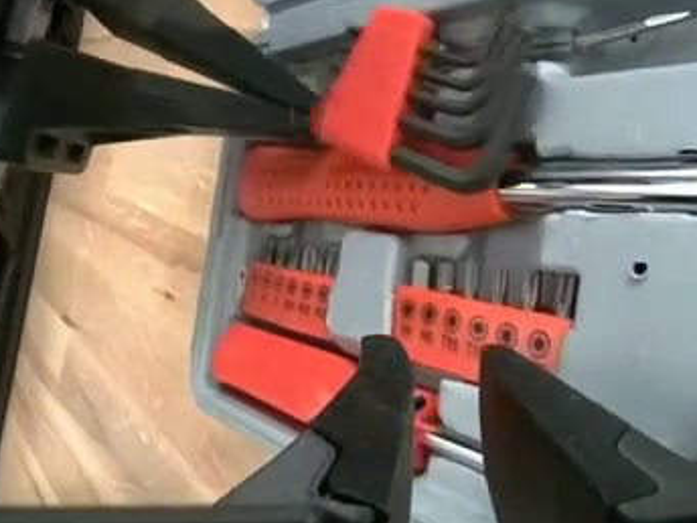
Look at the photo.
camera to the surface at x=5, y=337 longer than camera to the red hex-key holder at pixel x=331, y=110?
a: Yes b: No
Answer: a
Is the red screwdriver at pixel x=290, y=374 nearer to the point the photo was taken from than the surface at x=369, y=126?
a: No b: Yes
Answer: a
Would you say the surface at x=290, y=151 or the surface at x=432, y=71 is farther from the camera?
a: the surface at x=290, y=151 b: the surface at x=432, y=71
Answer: a
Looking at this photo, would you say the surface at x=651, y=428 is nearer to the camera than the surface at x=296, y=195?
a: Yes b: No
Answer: a
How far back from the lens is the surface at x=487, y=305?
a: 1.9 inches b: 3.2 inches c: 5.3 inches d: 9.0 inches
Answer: c
